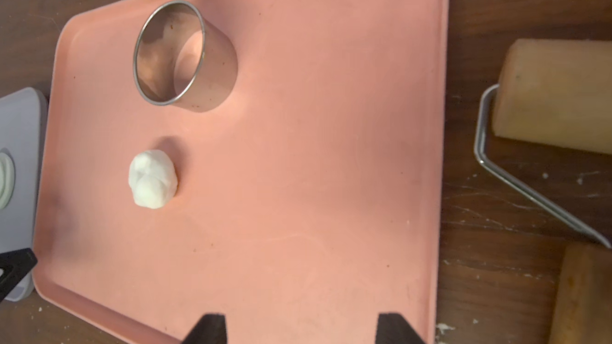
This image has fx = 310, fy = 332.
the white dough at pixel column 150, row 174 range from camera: 242 mm
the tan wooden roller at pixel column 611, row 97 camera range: 120 mm
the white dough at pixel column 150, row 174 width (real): 37 mm
